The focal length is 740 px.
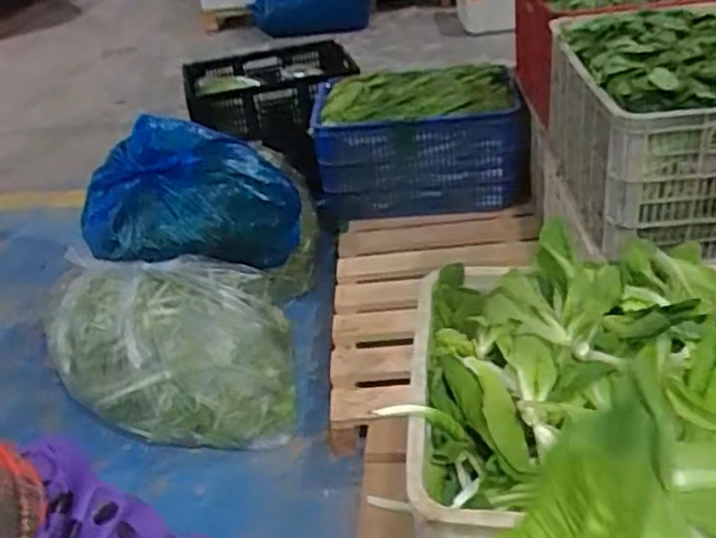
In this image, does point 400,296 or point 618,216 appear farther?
point 400,296

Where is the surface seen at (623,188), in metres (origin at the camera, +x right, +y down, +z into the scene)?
(0.464, -0.140, 1.293)

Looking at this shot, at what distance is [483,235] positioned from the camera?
2.036m

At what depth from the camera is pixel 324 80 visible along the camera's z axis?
2146 millimetres

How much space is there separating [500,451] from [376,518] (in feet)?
1.450

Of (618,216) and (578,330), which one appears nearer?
(578,330)

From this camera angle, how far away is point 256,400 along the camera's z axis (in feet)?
5.332

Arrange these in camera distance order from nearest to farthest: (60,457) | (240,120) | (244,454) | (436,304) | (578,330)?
(60,457)
(578,330)
(436,304)
(244,454)
(240,120)

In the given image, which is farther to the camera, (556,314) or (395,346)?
(395,346)

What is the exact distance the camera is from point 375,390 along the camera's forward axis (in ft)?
5.220

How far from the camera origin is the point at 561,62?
4.966 feet

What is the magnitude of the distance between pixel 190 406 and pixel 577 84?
40.19 inches

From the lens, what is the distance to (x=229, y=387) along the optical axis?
5.299 ft

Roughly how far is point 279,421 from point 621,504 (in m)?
1.383

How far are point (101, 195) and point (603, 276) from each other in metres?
1.251

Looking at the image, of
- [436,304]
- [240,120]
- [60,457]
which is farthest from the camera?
[240,120]

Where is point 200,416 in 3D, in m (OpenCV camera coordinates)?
(-0.338, 0.316, 1.583)

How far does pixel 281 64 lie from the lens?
7.520 feet

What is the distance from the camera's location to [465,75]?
2.027 meters

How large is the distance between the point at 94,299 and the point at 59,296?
0.342ft

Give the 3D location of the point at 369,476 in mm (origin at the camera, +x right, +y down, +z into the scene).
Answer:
(19, 328, 1169)

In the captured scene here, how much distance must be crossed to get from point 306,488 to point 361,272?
1.918ft

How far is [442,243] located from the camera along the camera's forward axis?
2.058 m
